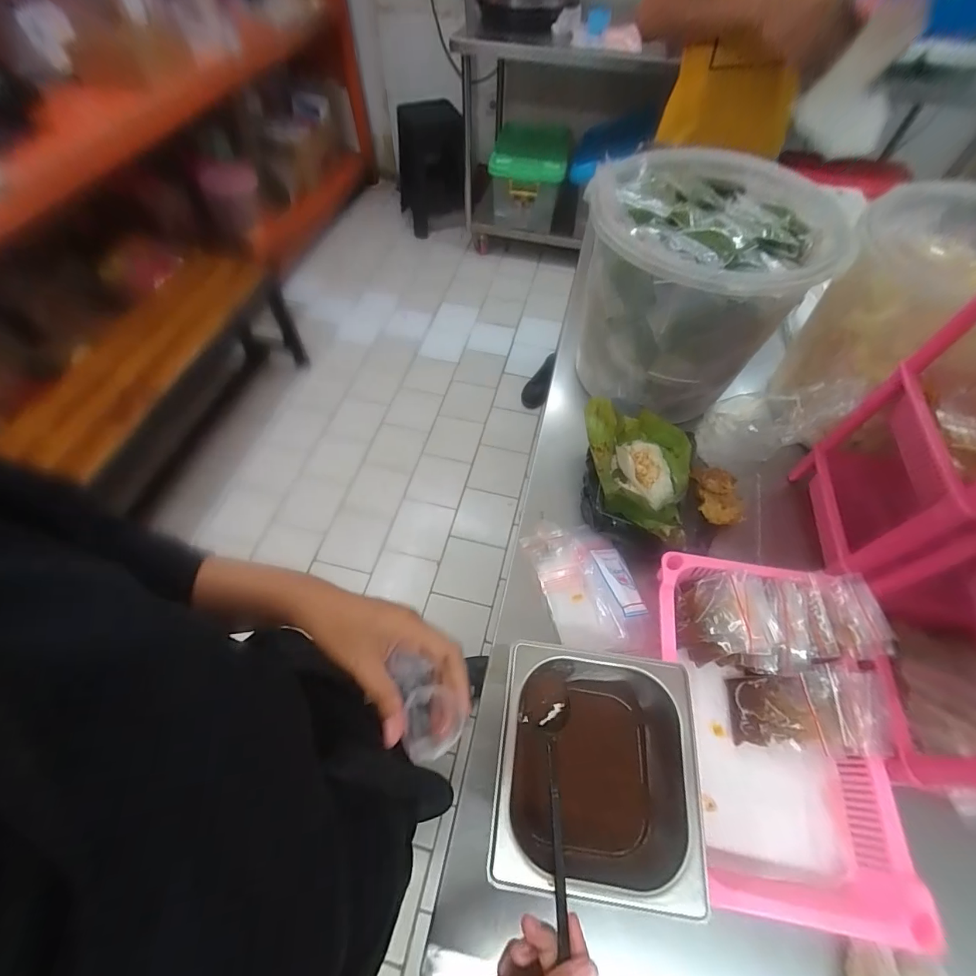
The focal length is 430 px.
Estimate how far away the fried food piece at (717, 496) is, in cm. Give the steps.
Edges: (717, 467), (717, 526)
Actual size ≈ 7.8 cm
Size in the image = 526 - 467 = 59 px
Depth = focal length · actual size / size in the image = 430 · 7.8 / 59 = 56.8 cm
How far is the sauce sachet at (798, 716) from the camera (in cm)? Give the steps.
Edges: (731, 718), (887, 709)
Actual size ≈ 15.5 cm
Size in the image = √((887 - 731)² + (718 - 709)²) = 156 px
Depth = focal length · actual size / size in the image = 430 · 15.5 / 156 = 42.7 cm
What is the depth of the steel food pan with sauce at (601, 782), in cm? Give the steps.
Edges: (601, 654), (601, 904)
Actual size ≈ 22.5 cm
Size in the image = 904 - 654 = 250 px
Depth = focal length · actual size / size in the image = 430 · 22.5 / 250 = 38.7 cm
